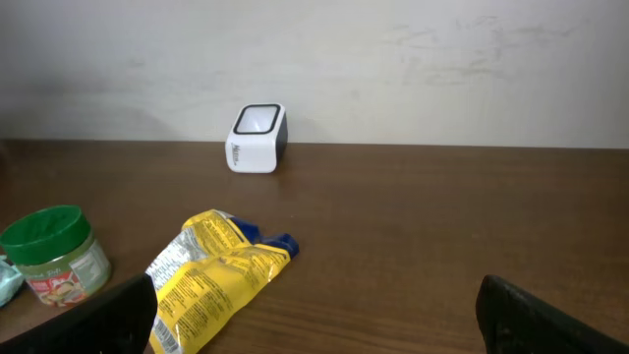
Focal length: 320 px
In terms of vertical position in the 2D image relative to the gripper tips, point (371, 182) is further up.
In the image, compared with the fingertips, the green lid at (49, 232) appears higher.
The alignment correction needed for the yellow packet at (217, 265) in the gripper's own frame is 9.6 centimeters to the left and 14.4 centimeters down.
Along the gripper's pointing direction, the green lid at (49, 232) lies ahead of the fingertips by 17.9 centimeters.
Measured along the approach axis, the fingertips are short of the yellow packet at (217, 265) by 18.2 centimeters.
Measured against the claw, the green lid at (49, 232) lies left.
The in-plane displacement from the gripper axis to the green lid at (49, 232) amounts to 25.3 centimeters to the left and 10.4 centimeters down.
